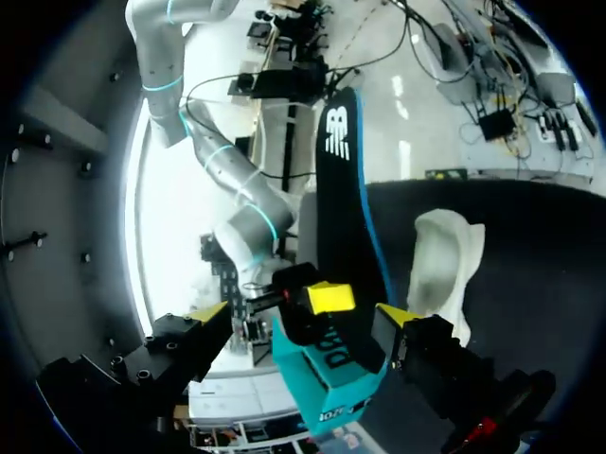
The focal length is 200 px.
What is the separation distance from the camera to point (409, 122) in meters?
1.10

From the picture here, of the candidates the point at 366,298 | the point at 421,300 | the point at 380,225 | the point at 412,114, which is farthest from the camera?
the point at 412,114

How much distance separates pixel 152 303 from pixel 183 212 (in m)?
1.70

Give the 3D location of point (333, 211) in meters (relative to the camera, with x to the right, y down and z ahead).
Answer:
(0.024, -0.017, 0.159)

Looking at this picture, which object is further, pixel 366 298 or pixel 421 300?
pixel 421 300

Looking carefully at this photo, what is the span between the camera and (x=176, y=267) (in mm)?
2636

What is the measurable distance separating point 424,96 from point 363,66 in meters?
0.92

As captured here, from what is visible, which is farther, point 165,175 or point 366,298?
point 165,175

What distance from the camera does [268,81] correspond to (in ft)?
4.34

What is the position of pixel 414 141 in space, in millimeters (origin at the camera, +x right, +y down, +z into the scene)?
(738, -607, 1089)

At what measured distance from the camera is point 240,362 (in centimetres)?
292.9

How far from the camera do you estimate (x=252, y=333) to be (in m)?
2.47

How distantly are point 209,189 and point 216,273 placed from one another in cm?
122.7

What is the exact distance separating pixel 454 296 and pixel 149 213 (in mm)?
3355

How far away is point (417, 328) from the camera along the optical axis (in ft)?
0.22

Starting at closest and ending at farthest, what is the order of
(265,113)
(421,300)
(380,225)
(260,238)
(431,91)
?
(421,300) → (260,238) → (380,225) → (431,91) → (265,113)

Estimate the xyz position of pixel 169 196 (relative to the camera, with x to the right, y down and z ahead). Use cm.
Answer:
(-198.4, -53.4, 246.0)

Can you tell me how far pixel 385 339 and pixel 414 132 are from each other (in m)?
1.41

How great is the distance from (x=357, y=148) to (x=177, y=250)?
3184 millimetres

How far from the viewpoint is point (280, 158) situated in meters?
3.16

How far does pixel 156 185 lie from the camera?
2.35 metres

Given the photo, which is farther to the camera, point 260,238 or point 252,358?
point 252,358

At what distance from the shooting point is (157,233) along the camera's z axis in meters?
2.46
